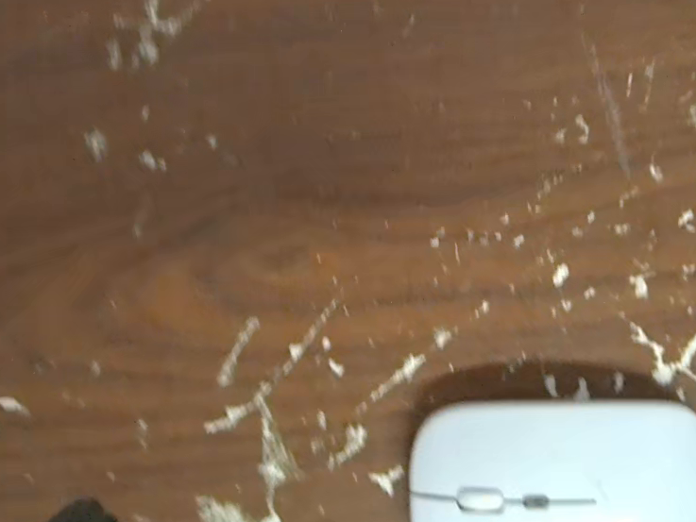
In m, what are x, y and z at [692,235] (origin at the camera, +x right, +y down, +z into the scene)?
(0.138, -0.010, 0.242)

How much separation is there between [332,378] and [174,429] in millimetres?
60

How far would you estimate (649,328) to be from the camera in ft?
0.79

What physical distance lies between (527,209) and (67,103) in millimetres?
186

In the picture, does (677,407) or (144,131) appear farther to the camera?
(144,131)

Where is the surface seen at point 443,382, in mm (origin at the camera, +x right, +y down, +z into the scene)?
(37, 41, 244)

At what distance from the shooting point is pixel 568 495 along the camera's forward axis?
0.22 metres

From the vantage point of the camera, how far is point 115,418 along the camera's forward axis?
0.819 ft

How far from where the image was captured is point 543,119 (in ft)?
0.81

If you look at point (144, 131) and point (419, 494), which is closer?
point (419, 494)

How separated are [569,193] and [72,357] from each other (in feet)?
0.65

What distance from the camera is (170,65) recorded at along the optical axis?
0.839ft

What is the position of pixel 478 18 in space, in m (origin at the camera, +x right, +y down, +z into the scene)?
(0.055, -0.095, 0.251)

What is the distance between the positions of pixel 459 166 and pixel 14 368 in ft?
0.59

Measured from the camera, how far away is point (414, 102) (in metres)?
0.25

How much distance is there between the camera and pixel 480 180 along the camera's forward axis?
24.7 cm

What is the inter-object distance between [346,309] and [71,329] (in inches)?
4.01

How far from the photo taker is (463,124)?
0.25m

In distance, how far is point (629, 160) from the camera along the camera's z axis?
9.65 inches

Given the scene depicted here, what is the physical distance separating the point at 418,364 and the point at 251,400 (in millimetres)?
63

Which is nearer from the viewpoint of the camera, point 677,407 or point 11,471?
point 677,407
